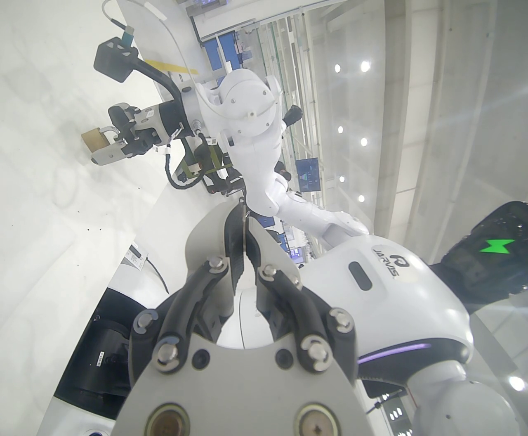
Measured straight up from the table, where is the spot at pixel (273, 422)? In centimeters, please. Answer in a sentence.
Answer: The spot at pixel (273, 422) is 25.8 centimeters above the table.
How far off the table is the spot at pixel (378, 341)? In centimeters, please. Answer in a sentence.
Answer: The spot at pixel (378, 341) is 38.6 centimeters above the table.
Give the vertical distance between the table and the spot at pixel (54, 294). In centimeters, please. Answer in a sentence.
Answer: The spot at pixel (54, 294) is 0.0 centimeters above the table.
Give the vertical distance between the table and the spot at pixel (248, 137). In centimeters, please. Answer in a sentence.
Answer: Measured up from the table, the spot at pixel (248, 137) is at 26.0 centimeters.
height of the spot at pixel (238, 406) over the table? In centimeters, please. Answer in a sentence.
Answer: Measured up from the table, the spot at pixel (238, 406) is at 24.9 centimeters.
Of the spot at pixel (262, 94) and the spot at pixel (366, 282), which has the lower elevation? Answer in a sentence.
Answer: The one that's lower is the spot at pixel (262, 94).
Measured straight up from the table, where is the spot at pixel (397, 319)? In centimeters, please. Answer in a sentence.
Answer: Measured up from the table, the spot at pixel (397, 319) is at 42.4 centimeters.
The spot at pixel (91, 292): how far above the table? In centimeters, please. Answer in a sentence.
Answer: The spot at pixel (91, 292) is 0.0 centimeters above the table.
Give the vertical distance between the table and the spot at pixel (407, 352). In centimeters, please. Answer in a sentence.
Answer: The spot at pixel (407, 352) is 42.4 centimeters above the table.
